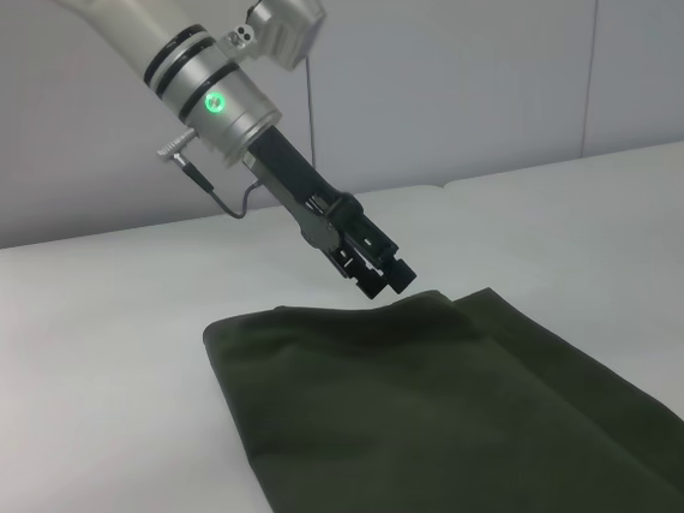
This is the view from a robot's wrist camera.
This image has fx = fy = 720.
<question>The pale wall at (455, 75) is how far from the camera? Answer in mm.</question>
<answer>905 mm</answer>
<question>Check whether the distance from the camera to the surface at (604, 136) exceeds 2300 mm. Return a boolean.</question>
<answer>False</answer>
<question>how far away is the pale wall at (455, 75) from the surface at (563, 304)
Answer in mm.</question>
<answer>396 mm</answer>
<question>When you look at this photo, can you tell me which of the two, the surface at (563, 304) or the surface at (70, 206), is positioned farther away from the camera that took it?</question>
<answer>The surface at (70, 206)</answer>
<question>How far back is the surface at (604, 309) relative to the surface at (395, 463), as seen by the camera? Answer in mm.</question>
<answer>169 mm</answer>
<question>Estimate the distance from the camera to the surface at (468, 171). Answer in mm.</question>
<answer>962 mm</answer>
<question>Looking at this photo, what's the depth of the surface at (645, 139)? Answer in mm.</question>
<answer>1031 mm</answer>
